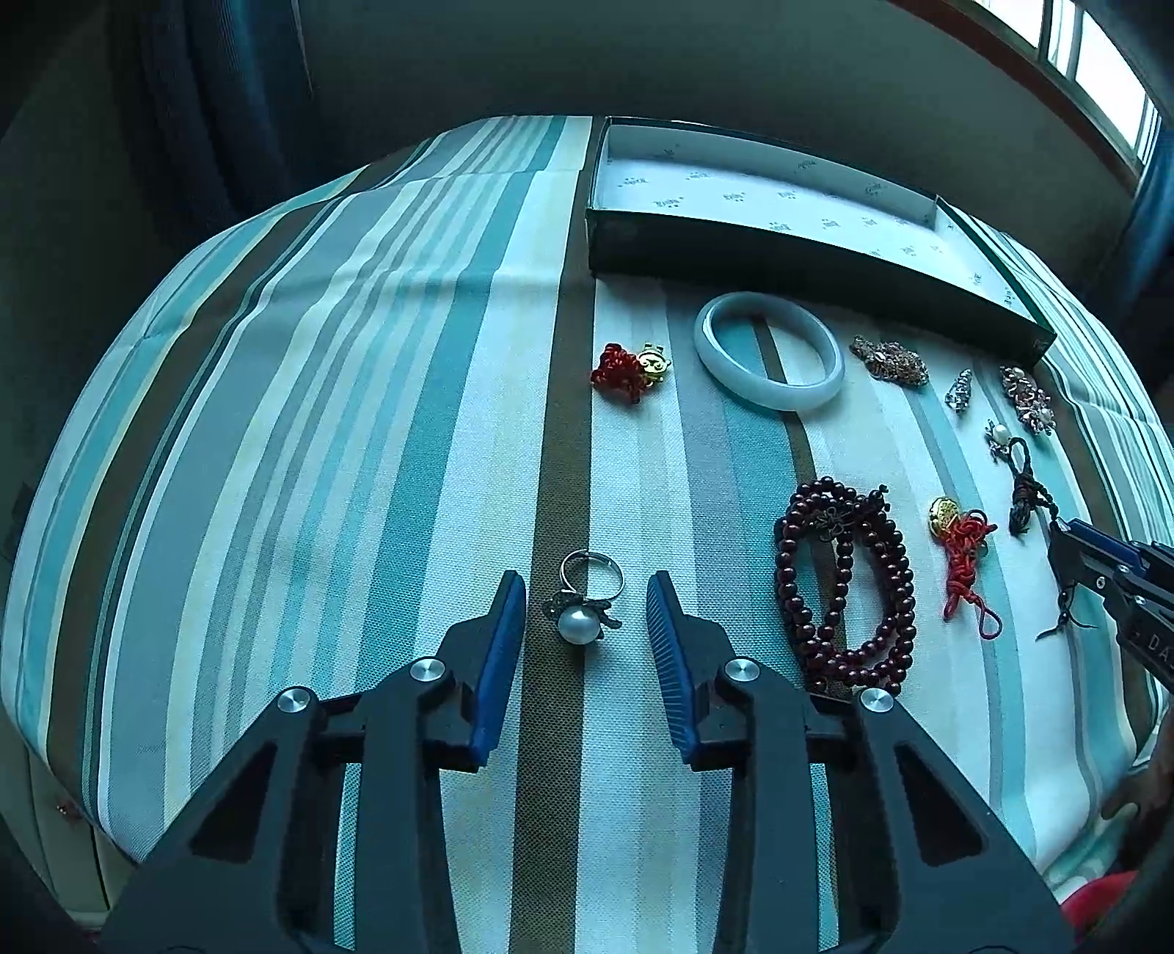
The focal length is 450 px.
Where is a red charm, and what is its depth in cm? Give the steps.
Location: (621, 372)
Edge pixels: (599, 361), (649, 385)
Apparent span = sqrt((649 - 599)^2 + (385 - 361)^2) = 55 px
Actual span ≈ 2.1 cm
Distance = focal length * actual span / apparent span = 450 * 2.1 / 55 = 17.2 cm
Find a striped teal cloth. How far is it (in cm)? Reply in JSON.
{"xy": [348, 415], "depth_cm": 16.4}
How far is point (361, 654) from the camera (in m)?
0.12
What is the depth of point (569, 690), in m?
0.11
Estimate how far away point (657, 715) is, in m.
0.11
